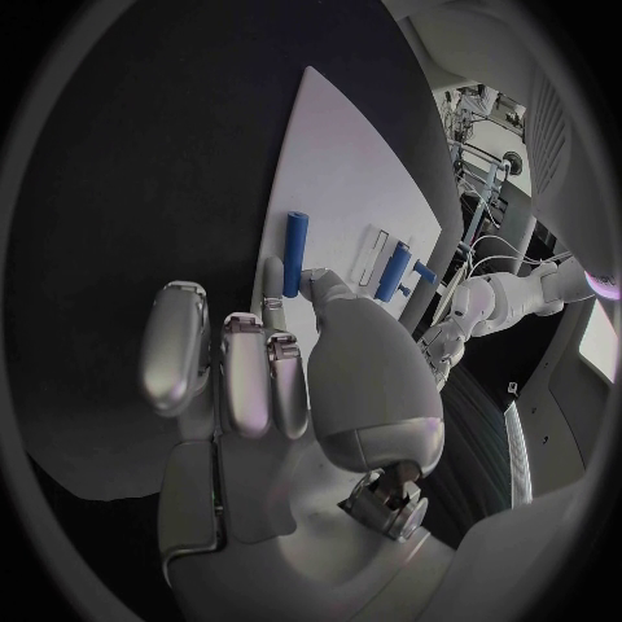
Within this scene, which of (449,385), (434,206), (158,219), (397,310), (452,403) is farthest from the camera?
(449,385)

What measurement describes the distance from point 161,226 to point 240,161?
2.14 inches

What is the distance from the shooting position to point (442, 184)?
228mm

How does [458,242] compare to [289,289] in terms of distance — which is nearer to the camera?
[289,289]

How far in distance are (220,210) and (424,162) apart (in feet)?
0.821

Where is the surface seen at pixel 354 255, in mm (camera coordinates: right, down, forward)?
(51, -47, 179)

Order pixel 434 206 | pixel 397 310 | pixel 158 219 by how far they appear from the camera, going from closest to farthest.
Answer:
pixel 158 219 → pixel 434 206 → pixel 397 310

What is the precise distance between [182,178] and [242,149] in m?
0.036

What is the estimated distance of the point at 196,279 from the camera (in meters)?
0.102

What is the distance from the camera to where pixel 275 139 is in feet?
0.279

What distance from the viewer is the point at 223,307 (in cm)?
12.5

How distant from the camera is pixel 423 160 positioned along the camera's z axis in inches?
6.52

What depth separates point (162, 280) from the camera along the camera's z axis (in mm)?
87

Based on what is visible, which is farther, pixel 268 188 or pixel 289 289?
pixel 289 289

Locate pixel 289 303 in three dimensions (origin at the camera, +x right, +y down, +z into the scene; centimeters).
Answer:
(-1.5, -0.5, 16.0)

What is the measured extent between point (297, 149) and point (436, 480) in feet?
4.398

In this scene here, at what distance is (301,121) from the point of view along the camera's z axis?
0.083m

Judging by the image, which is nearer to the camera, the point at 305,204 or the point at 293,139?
the point at 293,139

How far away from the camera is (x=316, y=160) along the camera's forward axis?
10.3 cm

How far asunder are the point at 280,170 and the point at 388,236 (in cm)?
13.1

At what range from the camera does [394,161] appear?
0.465 ft

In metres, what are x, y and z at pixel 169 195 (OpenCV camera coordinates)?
(-0.074, -0.050, 0.069)

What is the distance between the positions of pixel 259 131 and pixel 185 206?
0.179ft
